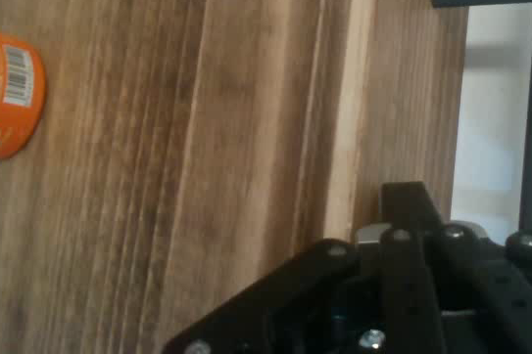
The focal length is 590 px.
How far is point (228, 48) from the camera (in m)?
0.202
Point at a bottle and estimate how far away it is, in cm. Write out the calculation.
Pixel: (12, 105)
Endpoints: (16, 39), (16, 153)
Size in pixels = 153 - 39 = 114 px
Real size ≈ 4.7 cm
Distance = focal length · real size / size in pixels = 590 · 4.7 / 114 = 24.3 cm
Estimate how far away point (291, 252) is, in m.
0.179
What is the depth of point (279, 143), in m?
0.187
